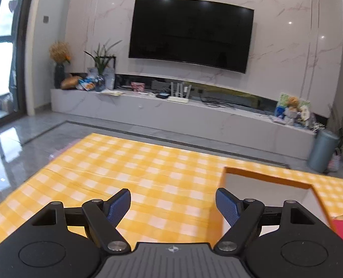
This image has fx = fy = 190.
What's the depth of the dark television near (192, 32) in this frame?
[A] 0.93 meters
[B] 1.55 meters
[C] 2.59 meters
[B]
Taking depth into account, what's the distance between the surface at (99, 85) and the dark television near (192, 32)?
[A] 1.10 meters
[B] 2.28 meters
[A]
Checking: how far is the surface at (192, 220) from the long white cabinet near (184, 115)?
[A] 2.85 meters
[B] 1.43 meters
[C] 0.72 meters
[B]
What distance separates the surface at (33, 77) from the camera?
[A] 0.86 meters
[B] 1.73 meters
[B]
Is the distance from the camera to the surface at (274, 7) smaller than the distance from the camera to the surface at (192, 220)?
[A] Yes
[B] No
[B]
how far away is the surface at (33, 77) from the surface at (274, 7)
[A] 0.92 meters
[B] 2.78 meters
[C] 1.60 meters
[D] 4.82 meters
[B]
Tell me which of the surface at (190, 234) and the surface at (254, 10) sits nearer to the lens.
[A] the surface at (254, 10)
[B] the surface at (190, 234)
[B]
Work out how far the long white cabinet near (184, 115) is from the camera's viewpoint.
[A] 0.86 meters
[B] 1.22 meters
[C] 1.74 meters
[C]
